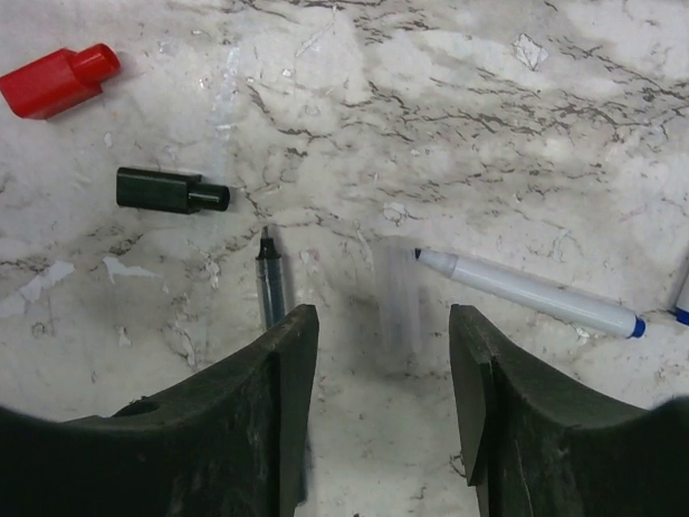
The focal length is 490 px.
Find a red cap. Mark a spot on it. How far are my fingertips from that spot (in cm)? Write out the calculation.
Where the fingertips would meet: pixel (384, 315), depth ≈ 14.9 cm
Red cap: pixel (56, 82), depth ≈ 14.6 cm
Forward = object depth − fingertip depth = 14.6 − 14.9 = -0.3 cm
Right of the fingertips ≈ -10.0 cm
Down from the fingertips ≈ -7.1 cm
Straight-line distance = √(forward² + right² + down²) = √((-0.3)² + (-10.0)² + (-7.1)²) = 12.3 cm
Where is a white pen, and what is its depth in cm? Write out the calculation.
Pixel: (572, 307)
Edges: (416, 257), (644, 330)
Apparent size = √((644 − 416)² + (330 − 257)²) = 239 px
True size ≈ 8.3 cm
Depth = focal length × true size / apparent size = 490 × 8.3 / 239 = 17.0 cm
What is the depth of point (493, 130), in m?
0.162
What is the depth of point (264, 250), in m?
0.165
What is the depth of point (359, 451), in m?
0.185
